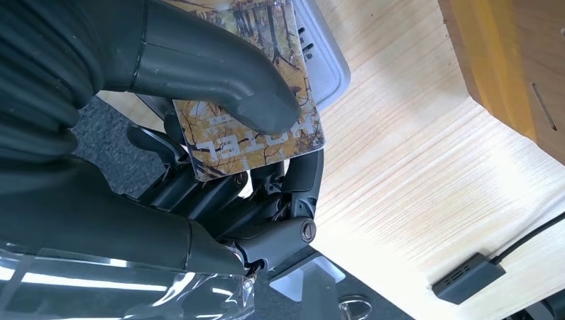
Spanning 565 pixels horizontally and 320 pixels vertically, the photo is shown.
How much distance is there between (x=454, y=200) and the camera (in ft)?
0.870

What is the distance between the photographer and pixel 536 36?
111mm

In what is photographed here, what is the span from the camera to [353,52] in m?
0.174

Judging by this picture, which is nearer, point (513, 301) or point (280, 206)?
point (280, 206)

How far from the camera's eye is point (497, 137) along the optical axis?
0.757 ft

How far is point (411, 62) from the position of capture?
0.600 ft

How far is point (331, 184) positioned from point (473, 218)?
0.535 ft

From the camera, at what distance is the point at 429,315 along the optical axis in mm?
396

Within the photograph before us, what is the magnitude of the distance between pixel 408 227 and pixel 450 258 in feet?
0.299

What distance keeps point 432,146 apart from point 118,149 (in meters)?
0.987

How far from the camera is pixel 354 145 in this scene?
0.211m

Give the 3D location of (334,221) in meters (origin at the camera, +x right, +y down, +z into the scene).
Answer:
(0.043, 0.050, 0.251)

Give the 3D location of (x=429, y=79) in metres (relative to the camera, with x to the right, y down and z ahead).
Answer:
(0.093, -0.051, 0.191)

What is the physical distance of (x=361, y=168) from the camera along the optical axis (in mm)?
224

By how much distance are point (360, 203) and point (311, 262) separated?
1.353 metres

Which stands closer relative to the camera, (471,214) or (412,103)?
(412,103)

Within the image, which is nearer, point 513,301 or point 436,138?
point 436,138
